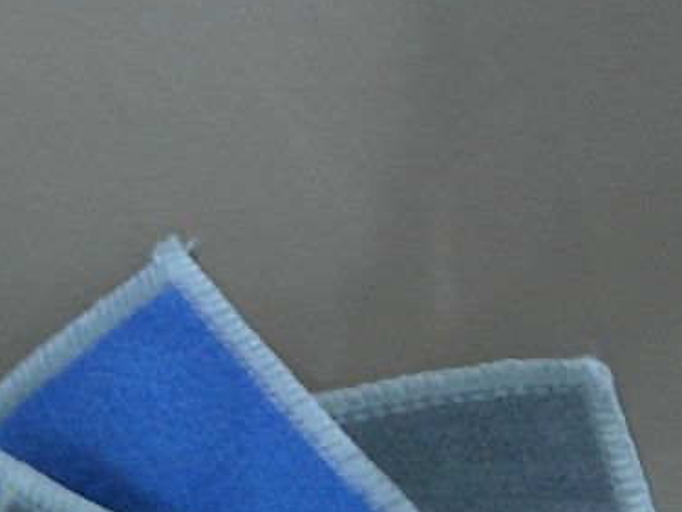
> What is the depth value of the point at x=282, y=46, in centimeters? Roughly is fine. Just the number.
17
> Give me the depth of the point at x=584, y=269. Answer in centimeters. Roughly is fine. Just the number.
17
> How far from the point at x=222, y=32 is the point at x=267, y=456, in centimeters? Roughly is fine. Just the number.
8
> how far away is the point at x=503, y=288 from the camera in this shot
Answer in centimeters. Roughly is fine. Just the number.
17
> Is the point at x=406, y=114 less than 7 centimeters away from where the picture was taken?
no
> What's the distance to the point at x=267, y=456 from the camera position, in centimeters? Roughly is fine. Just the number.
17
